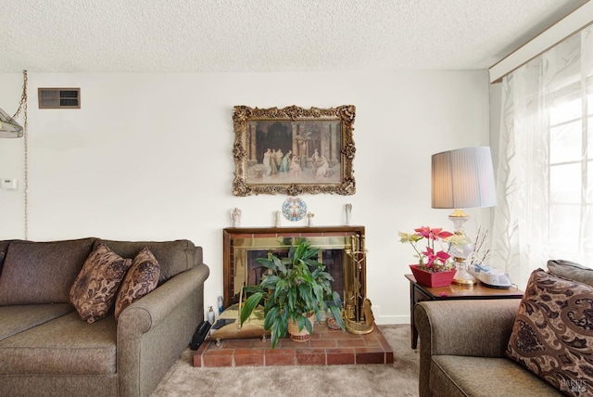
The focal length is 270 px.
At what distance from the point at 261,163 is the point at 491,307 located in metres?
2.02

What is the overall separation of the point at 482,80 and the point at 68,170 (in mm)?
4085

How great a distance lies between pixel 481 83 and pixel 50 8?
11.5 ft

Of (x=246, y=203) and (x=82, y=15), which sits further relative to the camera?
(x=246, y=203)

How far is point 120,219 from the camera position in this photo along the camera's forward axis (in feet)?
8.55

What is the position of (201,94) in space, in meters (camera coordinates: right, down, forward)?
(-0.92, -1.01, 2.62)

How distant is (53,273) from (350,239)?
2437 mm

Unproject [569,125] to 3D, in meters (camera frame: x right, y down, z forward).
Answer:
(1.83, -0.49, 1.82)

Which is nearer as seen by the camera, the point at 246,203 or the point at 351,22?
the point at 351,22

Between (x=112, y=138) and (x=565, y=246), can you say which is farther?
(x=112, y=138)

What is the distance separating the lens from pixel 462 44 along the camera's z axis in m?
2.21

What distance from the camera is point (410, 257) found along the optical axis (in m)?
2.66

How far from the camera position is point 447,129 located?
8.68ft

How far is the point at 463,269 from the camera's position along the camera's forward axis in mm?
1944

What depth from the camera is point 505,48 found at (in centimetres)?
229

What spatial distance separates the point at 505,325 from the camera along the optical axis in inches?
54.3

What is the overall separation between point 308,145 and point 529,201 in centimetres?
183

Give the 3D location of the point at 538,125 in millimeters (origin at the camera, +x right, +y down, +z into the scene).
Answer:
(1785, -536, 2006)

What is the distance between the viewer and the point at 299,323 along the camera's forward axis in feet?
6.48

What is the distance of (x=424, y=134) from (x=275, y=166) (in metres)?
1.48

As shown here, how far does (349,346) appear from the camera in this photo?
1.98 metres
